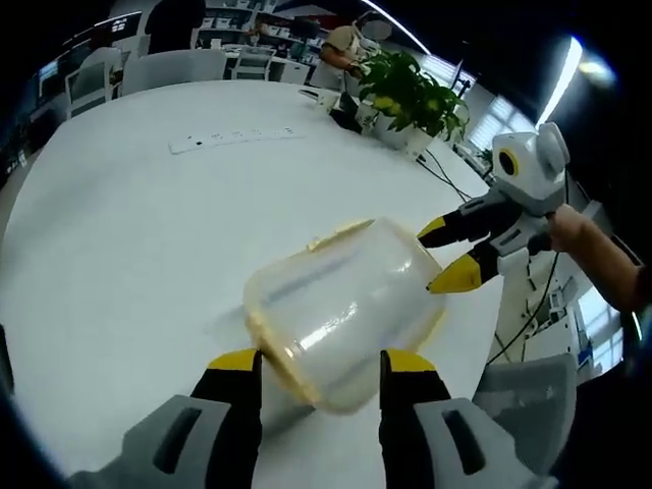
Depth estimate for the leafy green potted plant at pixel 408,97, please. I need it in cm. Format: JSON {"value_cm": 46.9}
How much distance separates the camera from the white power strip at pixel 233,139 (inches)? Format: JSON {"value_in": 13.3}
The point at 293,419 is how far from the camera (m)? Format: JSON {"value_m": 0.137}
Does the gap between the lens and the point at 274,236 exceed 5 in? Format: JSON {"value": true}
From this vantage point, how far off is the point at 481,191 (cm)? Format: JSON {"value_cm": 93.0}
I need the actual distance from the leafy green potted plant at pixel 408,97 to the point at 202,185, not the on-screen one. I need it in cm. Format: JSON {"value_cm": 58.4}
